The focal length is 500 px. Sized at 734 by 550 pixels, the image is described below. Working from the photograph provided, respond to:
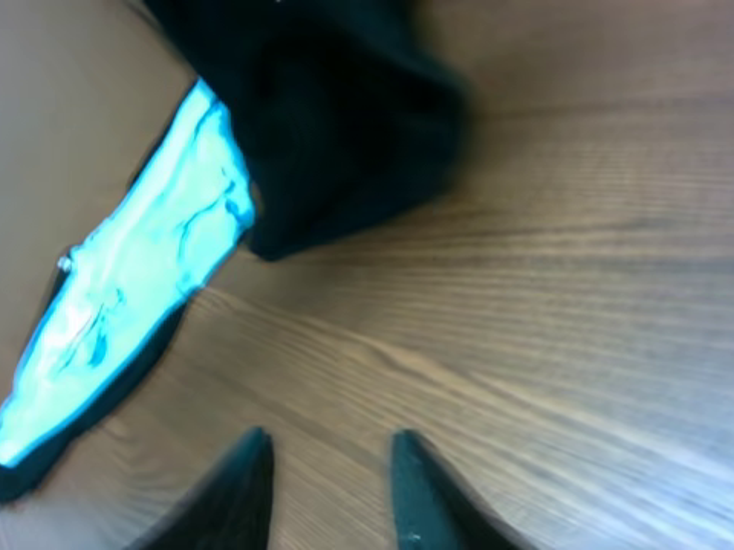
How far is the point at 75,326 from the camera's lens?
23.33 inches

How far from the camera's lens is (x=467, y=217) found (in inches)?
14.89

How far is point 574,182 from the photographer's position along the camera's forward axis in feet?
1.130

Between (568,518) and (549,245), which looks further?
(549,245)

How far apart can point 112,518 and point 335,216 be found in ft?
1.105

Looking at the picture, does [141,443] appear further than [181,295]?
No

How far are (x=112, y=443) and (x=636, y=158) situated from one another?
1.691 feet

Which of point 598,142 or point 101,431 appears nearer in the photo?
point 598,142

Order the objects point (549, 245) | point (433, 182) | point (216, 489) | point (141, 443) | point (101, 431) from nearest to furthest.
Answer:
1. point (216, 489)
2. point (549, 245)
3. point (433, 182)
4. point (141, 443)
5. point (101, 431)

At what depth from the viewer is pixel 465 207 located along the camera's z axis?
15.07 inches

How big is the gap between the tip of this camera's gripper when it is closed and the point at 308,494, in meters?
0.271

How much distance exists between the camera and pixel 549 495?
0.867 feet

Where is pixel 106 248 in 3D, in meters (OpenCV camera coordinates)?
(-0.349, -0.036, 0.638)

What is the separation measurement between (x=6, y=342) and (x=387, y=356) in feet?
2.316

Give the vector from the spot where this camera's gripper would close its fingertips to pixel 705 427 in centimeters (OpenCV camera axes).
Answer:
(16.7, 3.8, 15.1)

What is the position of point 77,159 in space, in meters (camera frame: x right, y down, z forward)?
(-0.491, -0.196, 0.800)

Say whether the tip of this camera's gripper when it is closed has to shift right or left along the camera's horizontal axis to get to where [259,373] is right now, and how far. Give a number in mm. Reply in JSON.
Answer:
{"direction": "left", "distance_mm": 85}

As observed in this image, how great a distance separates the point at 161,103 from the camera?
0.839 metres

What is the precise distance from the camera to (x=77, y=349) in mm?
560

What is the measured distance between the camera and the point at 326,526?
320 mm

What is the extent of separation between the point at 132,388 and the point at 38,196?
0.466 m

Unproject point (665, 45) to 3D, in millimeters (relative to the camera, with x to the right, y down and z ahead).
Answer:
(206, -160, 357)

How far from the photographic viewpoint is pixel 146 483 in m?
0.426

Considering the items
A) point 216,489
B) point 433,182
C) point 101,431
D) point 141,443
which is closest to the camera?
point 216,489

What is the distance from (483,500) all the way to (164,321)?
0.371 metres

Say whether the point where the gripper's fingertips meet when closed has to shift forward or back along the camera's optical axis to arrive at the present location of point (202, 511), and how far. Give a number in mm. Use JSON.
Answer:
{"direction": "back", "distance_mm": 33}

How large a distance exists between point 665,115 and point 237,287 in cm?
37.5
